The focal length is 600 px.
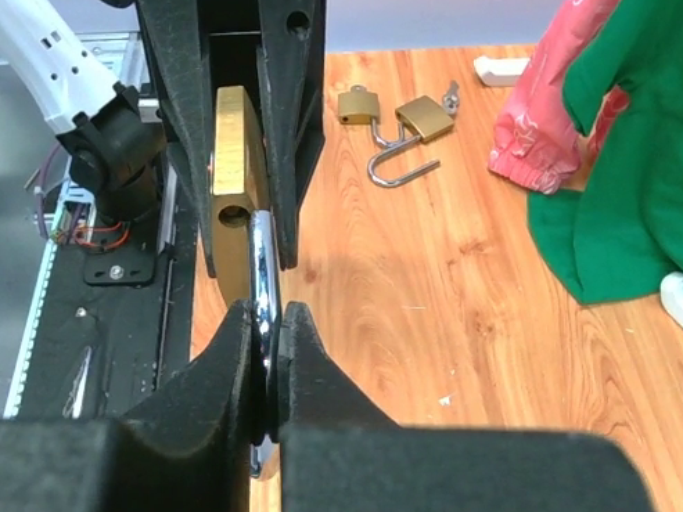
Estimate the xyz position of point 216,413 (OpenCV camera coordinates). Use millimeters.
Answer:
(-17, 21, 79)

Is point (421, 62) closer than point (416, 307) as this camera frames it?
No

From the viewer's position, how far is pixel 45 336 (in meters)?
0.54

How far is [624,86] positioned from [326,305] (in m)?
0.32

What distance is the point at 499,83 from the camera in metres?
0.75

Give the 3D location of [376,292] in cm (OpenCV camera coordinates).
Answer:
(3.3, 3.5, 58.6)

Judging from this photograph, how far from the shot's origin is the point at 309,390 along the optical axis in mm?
89

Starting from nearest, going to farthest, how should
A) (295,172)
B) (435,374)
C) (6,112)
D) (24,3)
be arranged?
1. (295,172)
2. (24,3)
3. (435,374)
4. (6,112)

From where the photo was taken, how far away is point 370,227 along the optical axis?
62.9 centimetres

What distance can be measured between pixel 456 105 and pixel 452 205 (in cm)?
15.1

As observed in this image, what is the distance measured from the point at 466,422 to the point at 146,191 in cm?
37.4

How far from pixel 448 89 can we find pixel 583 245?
0.28 metres

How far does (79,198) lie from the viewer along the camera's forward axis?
0.63m

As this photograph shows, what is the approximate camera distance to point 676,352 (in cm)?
56.4

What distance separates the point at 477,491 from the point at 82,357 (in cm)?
56.1

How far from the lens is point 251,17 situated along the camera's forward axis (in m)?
0.22

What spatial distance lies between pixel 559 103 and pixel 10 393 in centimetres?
56.4

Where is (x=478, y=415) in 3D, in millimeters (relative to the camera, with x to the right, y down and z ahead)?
(116, 137, 523)

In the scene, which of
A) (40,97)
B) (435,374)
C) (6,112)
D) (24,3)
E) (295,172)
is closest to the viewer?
(295,172)

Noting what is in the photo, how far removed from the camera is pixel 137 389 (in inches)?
20.48

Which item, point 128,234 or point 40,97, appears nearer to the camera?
point 40,97

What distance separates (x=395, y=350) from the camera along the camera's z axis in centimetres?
55.4

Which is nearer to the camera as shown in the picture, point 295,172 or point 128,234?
point 295,172
